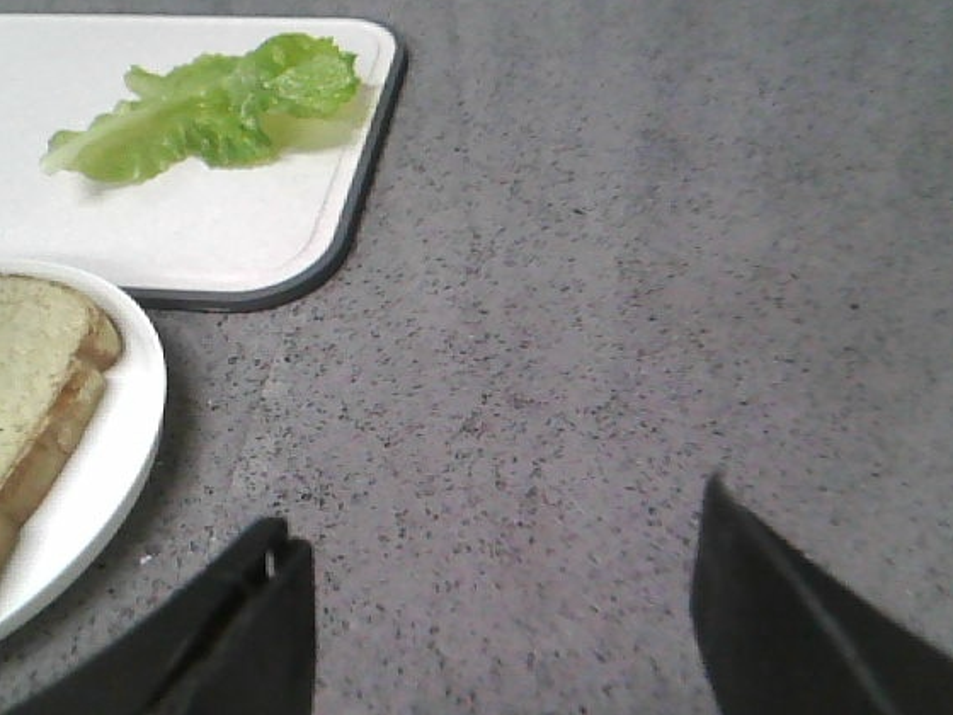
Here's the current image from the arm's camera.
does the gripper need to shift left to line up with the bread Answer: yes
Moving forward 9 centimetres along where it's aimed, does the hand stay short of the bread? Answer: yes
